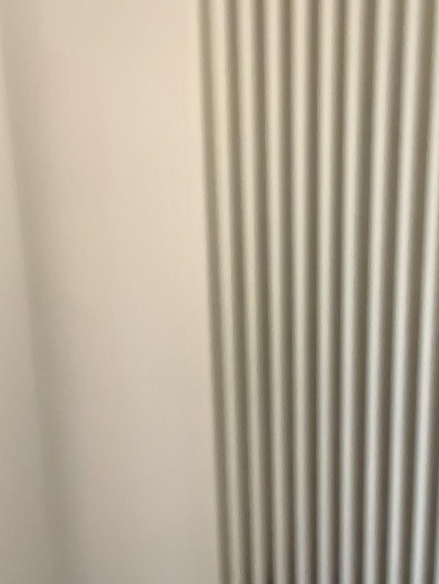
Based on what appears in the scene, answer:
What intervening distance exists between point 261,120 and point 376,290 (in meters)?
0.38

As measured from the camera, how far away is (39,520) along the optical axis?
1824 mm

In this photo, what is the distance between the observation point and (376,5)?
4.52 feet

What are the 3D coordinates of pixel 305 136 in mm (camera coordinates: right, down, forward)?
(151, -273, 1470)

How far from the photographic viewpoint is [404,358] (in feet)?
5.20

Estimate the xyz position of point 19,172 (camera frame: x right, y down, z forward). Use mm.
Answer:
(-400, -241, 1692)

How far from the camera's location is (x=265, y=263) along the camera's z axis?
5.18 feet

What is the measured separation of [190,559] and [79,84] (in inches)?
41.8

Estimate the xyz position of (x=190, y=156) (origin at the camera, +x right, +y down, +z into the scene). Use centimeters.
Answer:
(-6, -26, 160)

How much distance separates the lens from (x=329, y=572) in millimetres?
1758

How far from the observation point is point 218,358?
1.67m

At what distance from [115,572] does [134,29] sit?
121cm

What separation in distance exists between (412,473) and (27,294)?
0.85 m

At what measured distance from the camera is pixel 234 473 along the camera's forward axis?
1753 mm

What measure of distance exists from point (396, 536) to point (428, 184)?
2.35ft

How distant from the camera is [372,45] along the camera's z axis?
1399 mm

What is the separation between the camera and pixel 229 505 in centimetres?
180
